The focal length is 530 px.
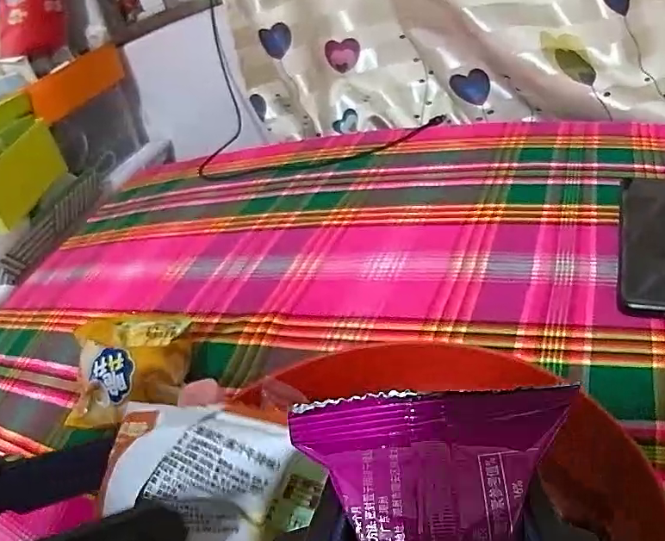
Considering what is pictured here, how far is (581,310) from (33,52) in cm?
85.8

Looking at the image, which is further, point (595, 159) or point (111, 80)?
point (111, 80)

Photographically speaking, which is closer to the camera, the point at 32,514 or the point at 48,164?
the point at 32,514

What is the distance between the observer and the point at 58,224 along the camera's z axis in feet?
2.340

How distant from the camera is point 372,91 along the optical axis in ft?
2.262

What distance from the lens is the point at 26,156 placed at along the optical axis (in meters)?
0.654

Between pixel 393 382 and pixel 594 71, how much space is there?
462 mm

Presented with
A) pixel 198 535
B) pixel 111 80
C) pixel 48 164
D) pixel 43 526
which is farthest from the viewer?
pixel 111 80

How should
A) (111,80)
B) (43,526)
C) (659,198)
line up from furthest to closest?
(111,80)
(659,198)
(43,526)

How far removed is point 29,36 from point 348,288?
0.731 meters

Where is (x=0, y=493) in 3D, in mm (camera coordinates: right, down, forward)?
(-125, 73, 153)

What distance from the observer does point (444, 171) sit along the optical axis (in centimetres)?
48.3

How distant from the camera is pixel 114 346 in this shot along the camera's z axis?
1.044ft

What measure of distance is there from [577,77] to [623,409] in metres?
0.417

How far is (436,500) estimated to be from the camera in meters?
0.095

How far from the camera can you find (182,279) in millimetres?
458

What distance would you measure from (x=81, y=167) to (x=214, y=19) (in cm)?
31.8

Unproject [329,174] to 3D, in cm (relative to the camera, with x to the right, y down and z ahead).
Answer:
(-0.5, -10.0, 54.6)

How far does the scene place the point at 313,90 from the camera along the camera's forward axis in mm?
659

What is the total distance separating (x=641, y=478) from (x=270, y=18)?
0.629 metres

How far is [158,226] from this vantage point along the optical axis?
22.74 inches

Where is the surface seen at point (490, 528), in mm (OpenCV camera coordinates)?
(30, 50, 90)

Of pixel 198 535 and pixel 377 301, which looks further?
pixel 377 301
